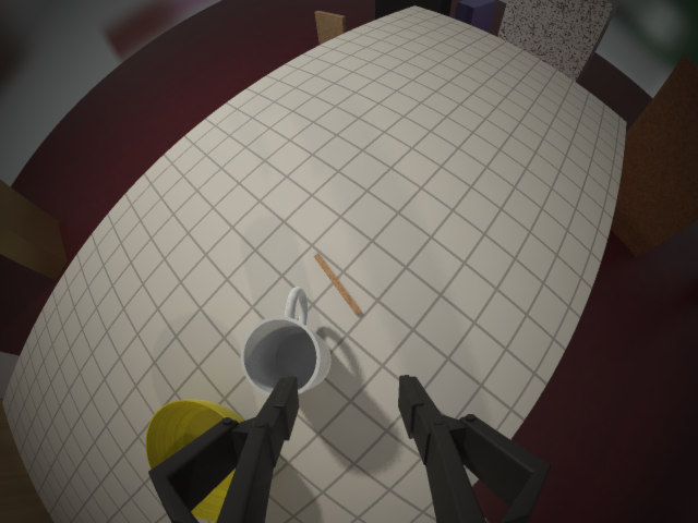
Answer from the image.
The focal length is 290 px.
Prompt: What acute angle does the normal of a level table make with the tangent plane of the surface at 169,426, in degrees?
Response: 15 deg

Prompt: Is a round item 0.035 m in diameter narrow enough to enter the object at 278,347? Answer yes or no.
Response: Yes

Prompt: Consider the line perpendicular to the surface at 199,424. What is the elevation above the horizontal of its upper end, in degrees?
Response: 90 deg

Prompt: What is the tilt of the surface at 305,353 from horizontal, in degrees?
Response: 0 deg

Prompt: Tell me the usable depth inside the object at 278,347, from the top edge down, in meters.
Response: 0.098 m

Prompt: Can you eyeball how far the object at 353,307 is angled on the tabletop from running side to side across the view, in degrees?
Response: 55 deg

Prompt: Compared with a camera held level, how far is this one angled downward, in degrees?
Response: 69 deg

